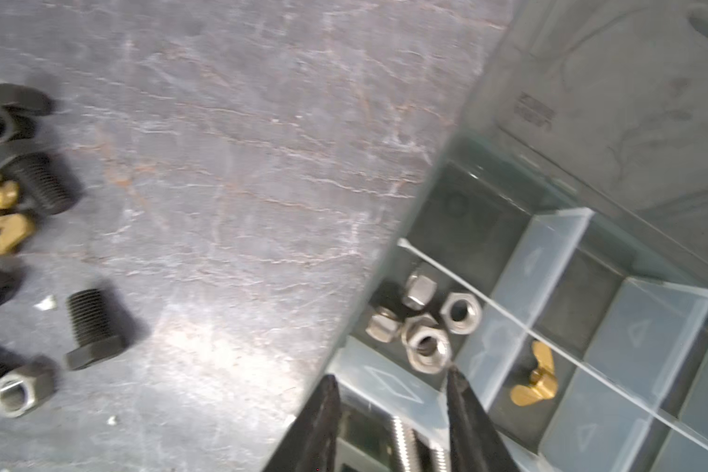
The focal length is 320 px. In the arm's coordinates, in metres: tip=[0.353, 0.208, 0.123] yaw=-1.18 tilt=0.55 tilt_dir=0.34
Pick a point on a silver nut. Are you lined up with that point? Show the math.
Silver nut: at (20, 390)
Going straight down, the gripper lands at: (389, 325)
Offset right in the image ≈ -0.222 m
Offset up in the image ≈ -0.042 m
Image right, in the arm's axes = (cos(yaw), sin(yaw)) = (cos(-1.18), sin(-1.18)) = (0.381, -0.925)
Image up, in the arm's axes = (-sin(yaw), cos(yaw)) = (0.925, 0.381)
Move = offset right * image right + offset up * image up = -0.222 * (0.381, -0.925) + (-0.042) * (0.925, 0.381) = (-0.123, 0.189) m
New position = tip + move = (0.353, 0.208) + (-0.123, 0.189) = (0.230, 0.397) m
Length of the move = sqrt((-0.123)^2 + 0.189^2) = 0.225 m
Lined up (within 0.02 m)? 0.225 >= 0.02, so no
